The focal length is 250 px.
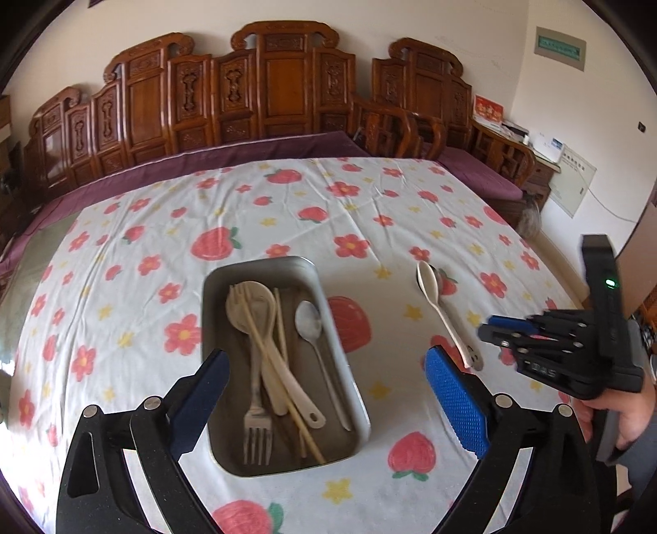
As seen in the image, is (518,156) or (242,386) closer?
(242,386)

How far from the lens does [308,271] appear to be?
10.92 inches

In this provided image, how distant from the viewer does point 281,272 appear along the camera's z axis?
28.3 cm

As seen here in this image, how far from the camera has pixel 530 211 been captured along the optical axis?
4.203ft

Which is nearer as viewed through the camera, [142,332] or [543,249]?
[142,332]

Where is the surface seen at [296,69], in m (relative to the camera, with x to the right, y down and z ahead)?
(-0.148, -0.991, 0.877)

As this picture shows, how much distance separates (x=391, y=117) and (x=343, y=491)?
3.303 ft

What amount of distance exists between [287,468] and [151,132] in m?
1.366

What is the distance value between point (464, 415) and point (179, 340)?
282 mm

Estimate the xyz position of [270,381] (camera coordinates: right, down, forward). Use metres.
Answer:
(-0.053, 0.094, 0.216)

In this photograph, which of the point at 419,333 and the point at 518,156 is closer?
the point at 419,333

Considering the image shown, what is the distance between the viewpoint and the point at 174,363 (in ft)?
0.749

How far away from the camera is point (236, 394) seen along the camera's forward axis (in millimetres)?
217

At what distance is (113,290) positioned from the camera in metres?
0.280

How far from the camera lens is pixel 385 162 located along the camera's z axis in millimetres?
625

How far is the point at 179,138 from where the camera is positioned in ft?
2.993

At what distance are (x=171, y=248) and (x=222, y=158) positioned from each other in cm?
68.8

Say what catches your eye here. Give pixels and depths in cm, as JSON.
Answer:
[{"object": "fork", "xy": [257, 427], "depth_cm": 19.7}, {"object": "steel spoon", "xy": [308, 321], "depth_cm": 26.2}, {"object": "metal tray", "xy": [214, 287], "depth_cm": 25.3}, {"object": "cream spoon", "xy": [429, 283], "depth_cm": 31.7}]
